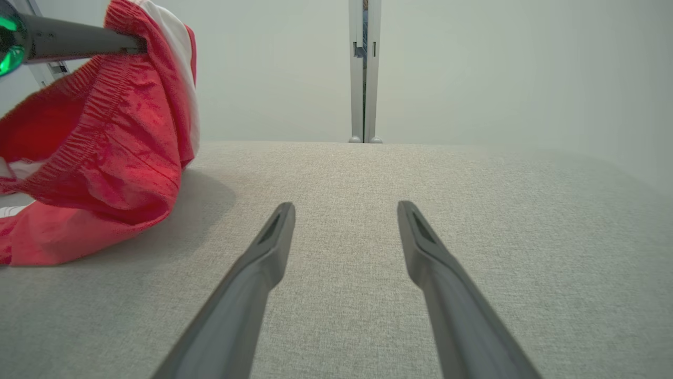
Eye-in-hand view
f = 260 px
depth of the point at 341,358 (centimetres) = 17.3
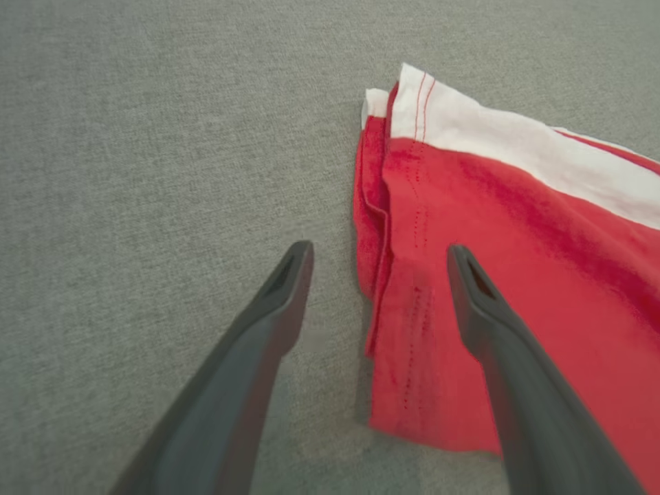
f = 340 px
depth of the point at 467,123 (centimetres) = 15.7
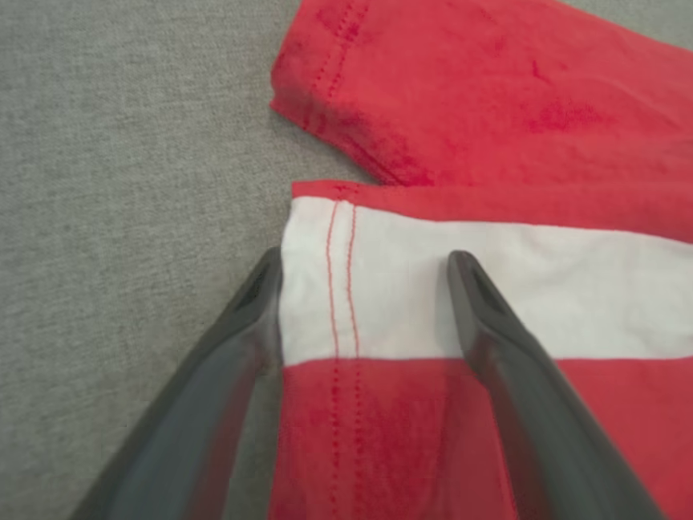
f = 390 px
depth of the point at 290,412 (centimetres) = 9.1
